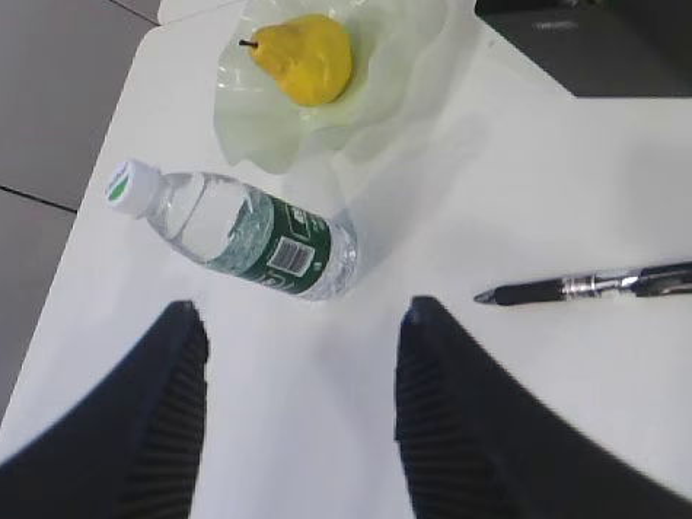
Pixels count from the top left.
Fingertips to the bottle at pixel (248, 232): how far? 32.2 cm
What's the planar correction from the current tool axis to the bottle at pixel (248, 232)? 2.4 cm left, then 14.5 cm down
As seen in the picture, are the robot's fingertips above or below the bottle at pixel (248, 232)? below
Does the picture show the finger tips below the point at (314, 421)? no
